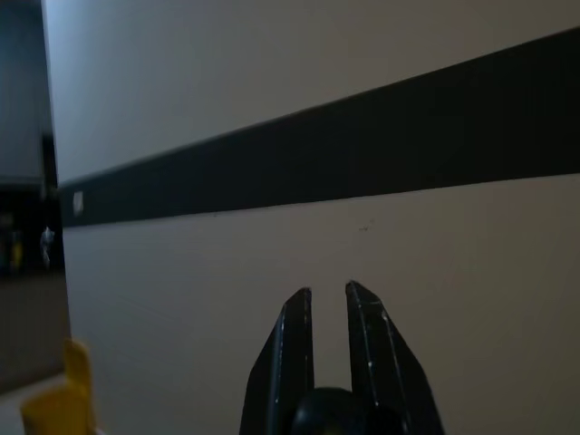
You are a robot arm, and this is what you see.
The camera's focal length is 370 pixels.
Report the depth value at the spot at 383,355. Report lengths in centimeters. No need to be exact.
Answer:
Estimated at 8 cm.
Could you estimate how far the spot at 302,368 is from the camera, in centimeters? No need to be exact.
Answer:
Estimated at 8 cm.
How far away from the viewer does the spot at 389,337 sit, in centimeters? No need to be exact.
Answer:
It's about 8 cm away.
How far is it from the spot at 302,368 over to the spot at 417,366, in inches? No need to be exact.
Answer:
~1 in
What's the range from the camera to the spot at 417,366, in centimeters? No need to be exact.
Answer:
Depth: 8 cm.
